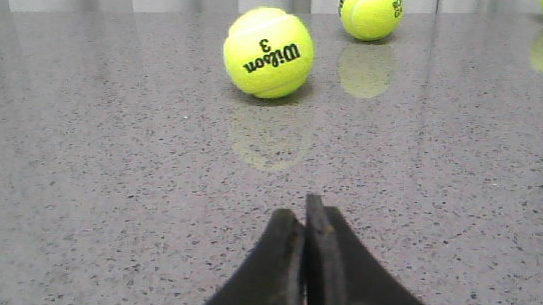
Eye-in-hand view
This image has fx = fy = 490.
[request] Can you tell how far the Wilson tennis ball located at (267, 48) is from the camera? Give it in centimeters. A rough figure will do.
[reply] 36
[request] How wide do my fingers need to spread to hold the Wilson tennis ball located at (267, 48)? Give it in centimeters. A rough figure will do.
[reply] 7
